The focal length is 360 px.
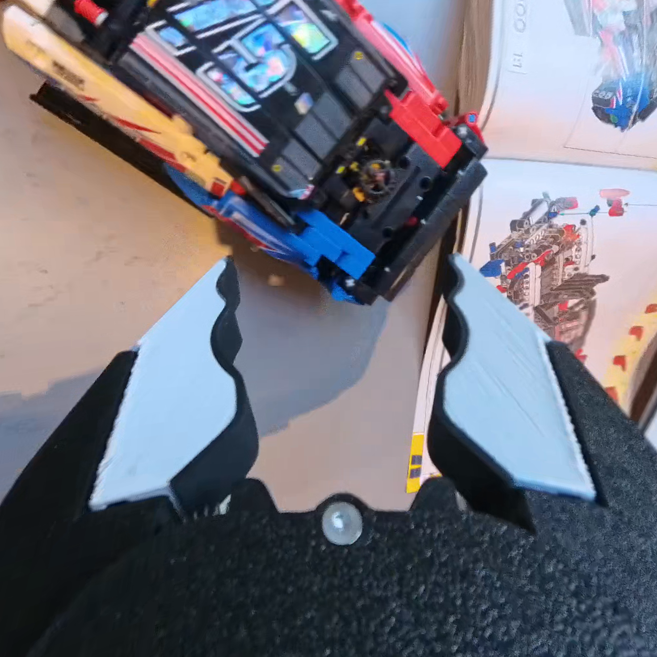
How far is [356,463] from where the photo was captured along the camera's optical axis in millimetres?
291

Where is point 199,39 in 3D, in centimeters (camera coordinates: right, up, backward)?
(-4.7, 10.7, -12.4)

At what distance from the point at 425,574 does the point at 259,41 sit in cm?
16.6

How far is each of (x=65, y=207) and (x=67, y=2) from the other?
0.099 metres

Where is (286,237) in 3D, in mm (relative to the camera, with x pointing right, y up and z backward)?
(-21, 46, -177)

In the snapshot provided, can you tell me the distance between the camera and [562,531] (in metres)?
0.057

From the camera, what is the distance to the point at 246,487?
0.206 feet

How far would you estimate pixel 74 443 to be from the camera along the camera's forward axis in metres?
0.071

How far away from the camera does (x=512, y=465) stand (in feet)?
0.212

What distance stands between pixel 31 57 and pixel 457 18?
0.217 meters

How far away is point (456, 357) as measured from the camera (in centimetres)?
9.1

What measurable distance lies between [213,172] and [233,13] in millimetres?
61

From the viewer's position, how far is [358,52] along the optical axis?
138mm

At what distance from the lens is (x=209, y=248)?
8.58 inches

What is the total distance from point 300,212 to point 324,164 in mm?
27

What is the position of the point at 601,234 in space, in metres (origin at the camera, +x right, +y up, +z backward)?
(0.174, 0.061, -0.216)

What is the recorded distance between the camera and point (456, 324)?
10.0cm

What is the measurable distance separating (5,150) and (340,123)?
0.174 m
